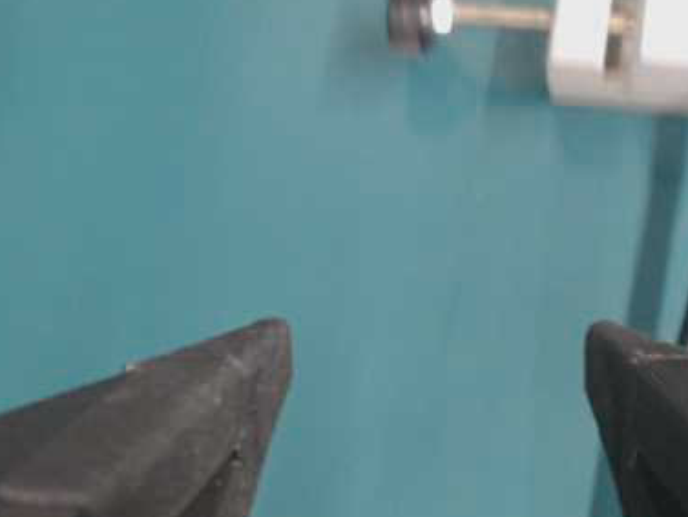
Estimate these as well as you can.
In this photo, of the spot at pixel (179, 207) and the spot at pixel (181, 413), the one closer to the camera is the spot at pixel (181, 413).
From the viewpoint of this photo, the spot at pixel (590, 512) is 0.225 m away.
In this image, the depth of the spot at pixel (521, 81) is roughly 0.263 m.
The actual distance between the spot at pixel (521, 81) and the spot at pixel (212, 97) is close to 0.073 m.
